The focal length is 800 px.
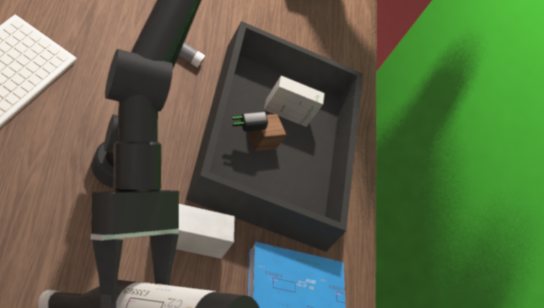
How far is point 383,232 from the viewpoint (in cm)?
223.9

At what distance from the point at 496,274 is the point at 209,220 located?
70.7cm

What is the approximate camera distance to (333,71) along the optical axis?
1561 millimetres

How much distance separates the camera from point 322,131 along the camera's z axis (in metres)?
1.54

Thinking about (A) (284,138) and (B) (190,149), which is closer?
(B) (190,149)

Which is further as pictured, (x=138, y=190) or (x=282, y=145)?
(x=282, y=145)

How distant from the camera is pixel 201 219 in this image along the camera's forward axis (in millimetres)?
1245

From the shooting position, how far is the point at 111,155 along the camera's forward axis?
124.5 centimetres

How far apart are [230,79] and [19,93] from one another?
35.6 cm

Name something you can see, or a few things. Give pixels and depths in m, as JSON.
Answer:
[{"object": "box", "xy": [293, 101], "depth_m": 1.478}, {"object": "battery", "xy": [192, 55], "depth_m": 1.485}, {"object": "charger", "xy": [252, 121], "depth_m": 1.389}]

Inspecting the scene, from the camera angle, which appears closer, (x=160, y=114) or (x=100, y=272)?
(x=100, y=272)

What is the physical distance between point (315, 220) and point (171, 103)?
13.38 inches

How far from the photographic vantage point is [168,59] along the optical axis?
0.93 meters

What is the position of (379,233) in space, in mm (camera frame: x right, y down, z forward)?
(303, 224, 2260)

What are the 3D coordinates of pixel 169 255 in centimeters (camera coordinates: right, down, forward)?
(-12.1, 12.0, 94.3)

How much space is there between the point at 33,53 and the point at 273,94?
0.43 m

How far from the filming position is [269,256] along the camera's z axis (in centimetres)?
129.5

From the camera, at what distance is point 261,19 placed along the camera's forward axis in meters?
1.66
